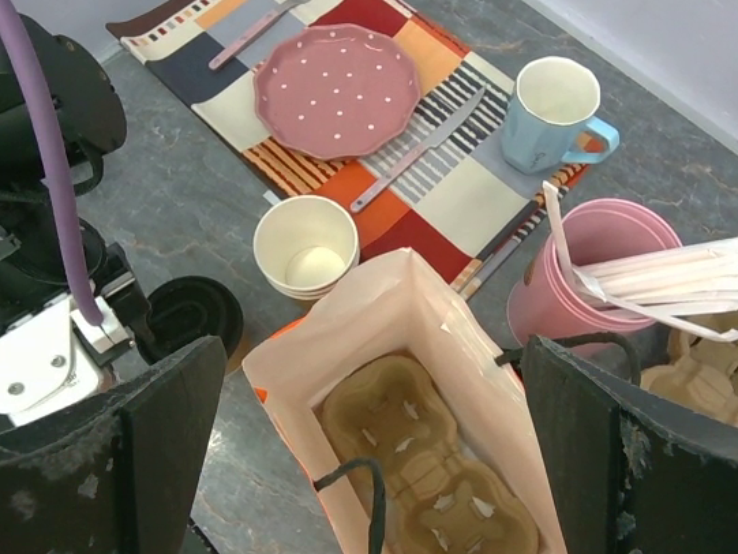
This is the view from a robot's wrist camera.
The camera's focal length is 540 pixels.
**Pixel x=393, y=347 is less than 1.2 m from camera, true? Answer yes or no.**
Yes

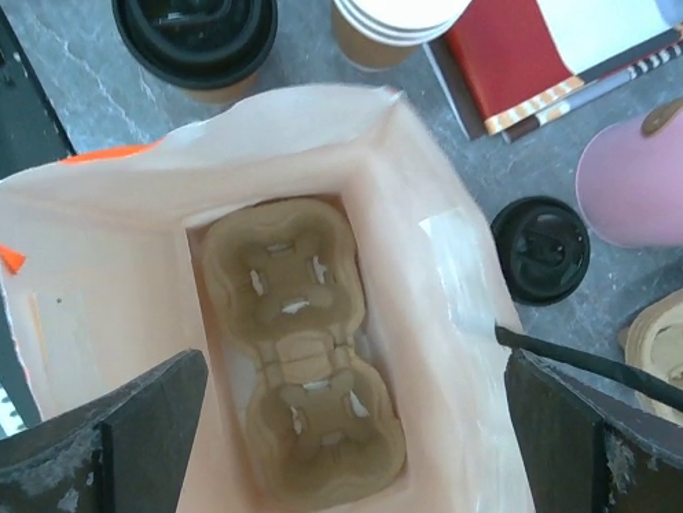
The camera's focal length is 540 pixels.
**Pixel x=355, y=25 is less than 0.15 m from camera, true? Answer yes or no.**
No

